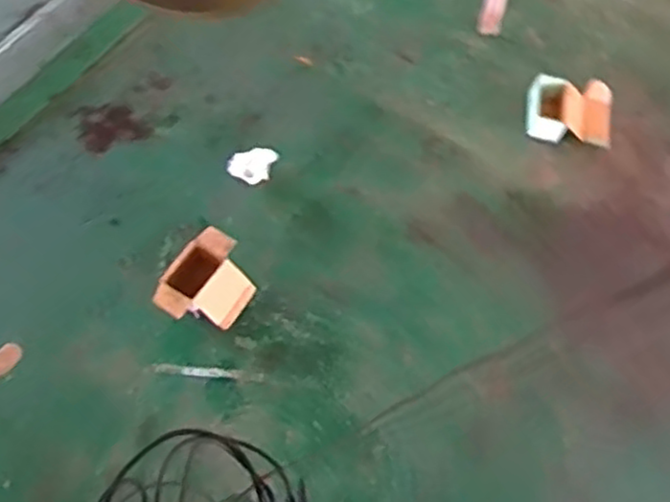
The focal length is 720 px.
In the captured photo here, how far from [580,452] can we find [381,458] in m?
0.432

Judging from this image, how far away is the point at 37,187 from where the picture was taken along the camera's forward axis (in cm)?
177.4

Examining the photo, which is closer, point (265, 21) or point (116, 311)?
point (116, 311)

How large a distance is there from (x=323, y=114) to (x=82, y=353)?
84.4cm

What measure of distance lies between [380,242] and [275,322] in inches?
13.33

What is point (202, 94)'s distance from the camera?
1.929 m

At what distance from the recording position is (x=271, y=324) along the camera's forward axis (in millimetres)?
1652

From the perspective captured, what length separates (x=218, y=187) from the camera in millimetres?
1791

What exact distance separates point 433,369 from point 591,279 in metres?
0.465

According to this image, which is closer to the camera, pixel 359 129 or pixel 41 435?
pixel 41 435

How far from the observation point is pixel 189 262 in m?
1.591

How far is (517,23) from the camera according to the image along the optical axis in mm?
2010

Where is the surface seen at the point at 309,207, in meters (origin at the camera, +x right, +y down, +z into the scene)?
(-0.064, -0.108, 1.797)

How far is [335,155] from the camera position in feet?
6.118

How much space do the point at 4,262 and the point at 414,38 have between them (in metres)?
1.205

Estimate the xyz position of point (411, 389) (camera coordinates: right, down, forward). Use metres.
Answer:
(0.171, 0.309, 1.610)

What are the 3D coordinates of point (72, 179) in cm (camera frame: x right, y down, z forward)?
(-64.9, -17.7, 179.2)

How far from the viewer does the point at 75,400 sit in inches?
61.23

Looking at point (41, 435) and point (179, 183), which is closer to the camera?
point (41, 435)

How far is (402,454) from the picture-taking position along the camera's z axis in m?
1.539

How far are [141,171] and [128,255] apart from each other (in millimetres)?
236
